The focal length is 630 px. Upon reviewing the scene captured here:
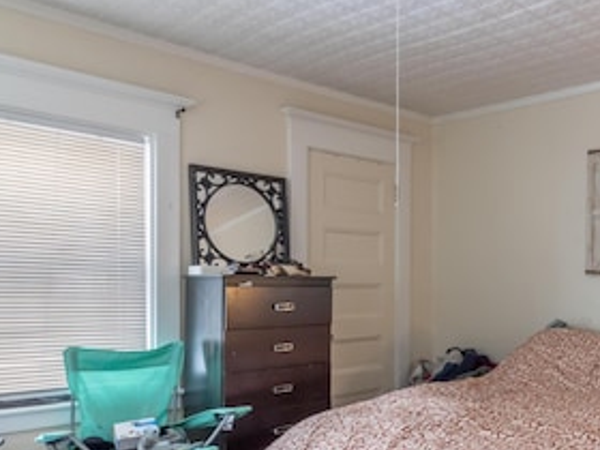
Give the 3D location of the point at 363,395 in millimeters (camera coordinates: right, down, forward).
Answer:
(443, 1185, 4293)

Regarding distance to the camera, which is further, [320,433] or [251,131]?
[251,131]

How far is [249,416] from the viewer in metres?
3.32

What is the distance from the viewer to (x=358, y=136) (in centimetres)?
445

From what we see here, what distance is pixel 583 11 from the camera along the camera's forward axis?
2.89 metres

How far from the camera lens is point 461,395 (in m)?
2.89

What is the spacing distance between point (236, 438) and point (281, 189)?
1.53 m

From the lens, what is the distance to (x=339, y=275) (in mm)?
4253

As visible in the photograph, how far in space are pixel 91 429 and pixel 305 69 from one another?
7.59 feet

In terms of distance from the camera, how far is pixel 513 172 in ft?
14.0

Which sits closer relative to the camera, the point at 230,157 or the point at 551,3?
the point at 551,3

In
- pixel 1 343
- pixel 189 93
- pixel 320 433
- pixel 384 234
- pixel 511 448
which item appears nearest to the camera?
pixel 511 448

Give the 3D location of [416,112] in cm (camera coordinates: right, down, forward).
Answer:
(90, -84, 478)

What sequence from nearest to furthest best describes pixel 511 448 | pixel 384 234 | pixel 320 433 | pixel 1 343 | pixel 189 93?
pixel 511 448 → pixel 320 433 → pixel 1 343 → pixel 189 93 → pixel 384 234

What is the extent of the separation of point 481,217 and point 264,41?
6.28 ft

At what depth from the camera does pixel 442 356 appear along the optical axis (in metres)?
4.58

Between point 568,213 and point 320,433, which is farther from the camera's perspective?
point 568,213

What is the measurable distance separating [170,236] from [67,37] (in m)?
1.05

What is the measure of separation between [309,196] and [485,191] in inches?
50.8

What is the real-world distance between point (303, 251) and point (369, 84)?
1174 millimetres

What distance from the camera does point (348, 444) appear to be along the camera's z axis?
7.83 ft

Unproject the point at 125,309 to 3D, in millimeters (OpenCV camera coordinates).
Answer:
(-867, 458, 3543)

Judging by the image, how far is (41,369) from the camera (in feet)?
10.9
